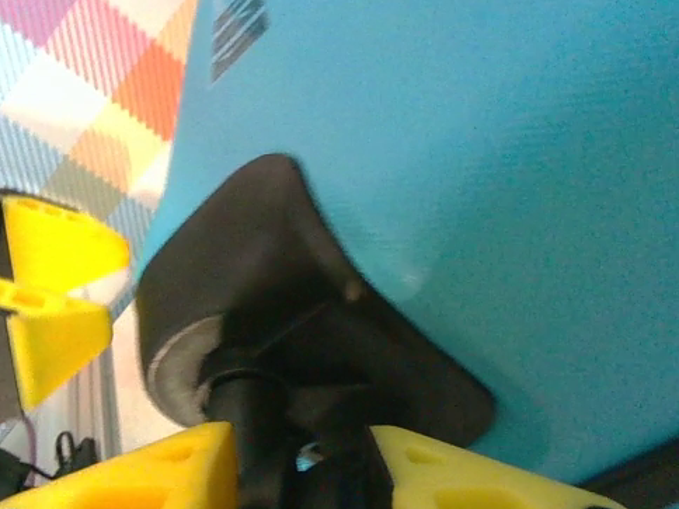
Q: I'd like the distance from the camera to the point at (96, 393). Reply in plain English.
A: In this image, the depth of the point at (96, 393) is roughly 627 mm.
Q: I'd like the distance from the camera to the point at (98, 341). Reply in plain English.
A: In this image, the depth of the point at (98, 341) is roughly 192 mm.
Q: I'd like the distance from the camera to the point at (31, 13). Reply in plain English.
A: In this image, the depth of the point at (31, 13) is roughly 556 mm.
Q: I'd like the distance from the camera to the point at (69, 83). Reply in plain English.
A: In this image, the depth of the point at (69, 83) is roughly 603 mm.
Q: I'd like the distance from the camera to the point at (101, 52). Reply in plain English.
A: In this image, the depth of the point at (101, 52) is roughly 602 mm.
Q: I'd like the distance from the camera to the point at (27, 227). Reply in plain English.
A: In this image, the depth of the point at (27, 227) is roughly 251 mm.
